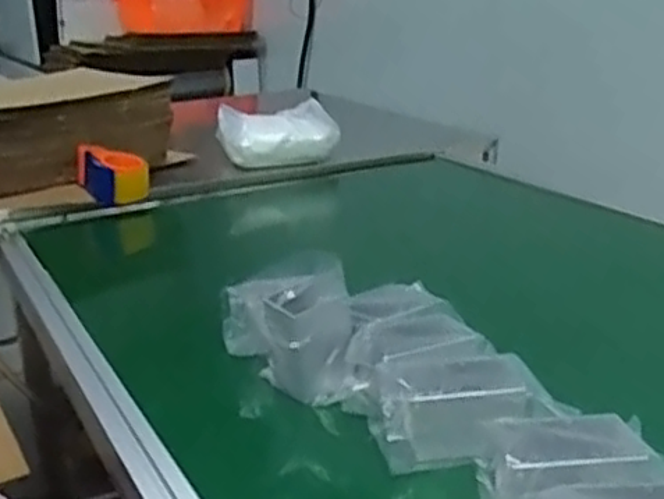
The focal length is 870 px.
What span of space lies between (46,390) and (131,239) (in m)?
0.360

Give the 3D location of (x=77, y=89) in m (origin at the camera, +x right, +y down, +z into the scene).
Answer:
(-0.510, -0.319, 1.739)

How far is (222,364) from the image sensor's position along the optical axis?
6.437 ft

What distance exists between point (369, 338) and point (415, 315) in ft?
0.281

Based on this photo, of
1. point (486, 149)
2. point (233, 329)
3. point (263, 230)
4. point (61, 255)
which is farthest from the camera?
point (486, 149)

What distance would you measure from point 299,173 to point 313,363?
3.090 feet

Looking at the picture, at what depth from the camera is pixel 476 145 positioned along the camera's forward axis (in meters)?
1.972

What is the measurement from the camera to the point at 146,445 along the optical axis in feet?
2.595

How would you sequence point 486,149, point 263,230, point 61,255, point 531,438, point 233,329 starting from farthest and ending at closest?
point 486,149, point 263,230, point 61,255, point 233,329, point 531,438

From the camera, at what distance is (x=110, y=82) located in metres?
1.825

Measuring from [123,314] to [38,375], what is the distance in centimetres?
41.7

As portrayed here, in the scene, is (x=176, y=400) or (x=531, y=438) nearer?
(x=531, y=438)

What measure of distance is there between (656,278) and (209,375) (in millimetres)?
976

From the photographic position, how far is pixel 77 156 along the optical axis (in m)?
1.557

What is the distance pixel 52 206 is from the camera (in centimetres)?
153.5

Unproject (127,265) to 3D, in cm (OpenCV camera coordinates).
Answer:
(-39.3, 3.1, 167.1)

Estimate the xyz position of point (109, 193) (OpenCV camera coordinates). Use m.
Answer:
(-0.386, -0.098, 1.505)

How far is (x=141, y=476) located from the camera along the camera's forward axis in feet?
2.493

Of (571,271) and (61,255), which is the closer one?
(61,255)

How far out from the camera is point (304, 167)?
5.801 feet

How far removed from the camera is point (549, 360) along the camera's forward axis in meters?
1.819

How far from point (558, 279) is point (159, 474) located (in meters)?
1.244

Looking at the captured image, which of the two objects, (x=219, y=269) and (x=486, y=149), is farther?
(x=486, y=149)
